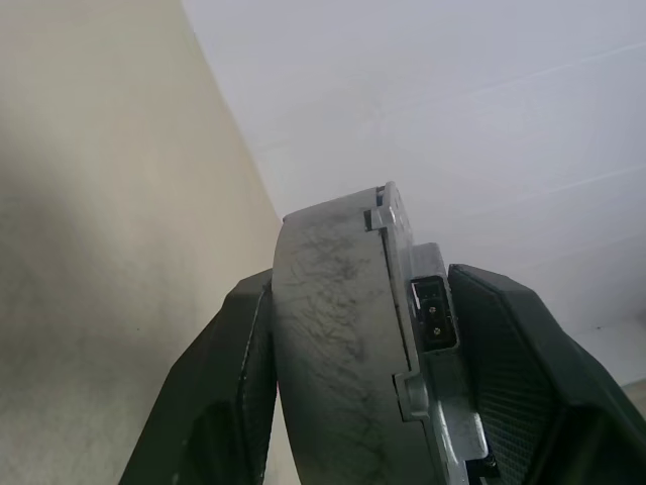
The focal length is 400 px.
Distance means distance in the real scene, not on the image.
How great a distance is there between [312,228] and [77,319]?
120mm

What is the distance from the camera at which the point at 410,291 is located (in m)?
0.084

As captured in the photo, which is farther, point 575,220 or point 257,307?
point 575,220

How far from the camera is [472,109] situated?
0.661m

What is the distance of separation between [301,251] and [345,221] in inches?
0.47

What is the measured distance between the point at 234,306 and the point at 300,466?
0.035 meters

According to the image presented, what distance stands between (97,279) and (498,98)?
2.189 ft

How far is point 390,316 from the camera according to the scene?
0.077 metres

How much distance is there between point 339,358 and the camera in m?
0.077

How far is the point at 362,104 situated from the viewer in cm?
63.8

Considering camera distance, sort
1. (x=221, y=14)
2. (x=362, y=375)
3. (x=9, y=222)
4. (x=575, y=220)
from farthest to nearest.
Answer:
(x=575, y=220) → (x=221, y=14) → (x=9, y=222) → (x=362, y=375)

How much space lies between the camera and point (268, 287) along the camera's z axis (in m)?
0.092

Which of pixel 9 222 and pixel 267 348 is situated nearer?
pixel 267 348

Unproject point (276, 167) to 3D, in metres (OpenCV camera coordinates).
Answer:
(-0.083, -0.136, 0.705)

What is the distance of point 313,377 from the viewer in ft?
0.257

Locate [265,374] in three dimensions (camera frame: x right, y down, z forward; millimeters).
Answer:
(-12, 26, 80)

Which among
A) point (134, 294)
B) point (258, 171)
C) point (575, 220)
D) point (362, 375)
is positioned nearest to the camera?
point (362, 375)

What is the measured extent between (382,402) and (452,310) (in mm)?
25

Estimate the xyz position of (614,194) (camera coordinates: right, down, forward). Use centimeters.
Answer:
(62.5, -10.7, 84.4)

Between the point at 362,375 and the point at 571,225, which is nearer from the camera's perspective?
the point at 362,375

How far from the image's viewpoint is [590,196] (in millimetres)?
839

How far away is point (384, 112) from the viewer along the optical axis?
0.651m
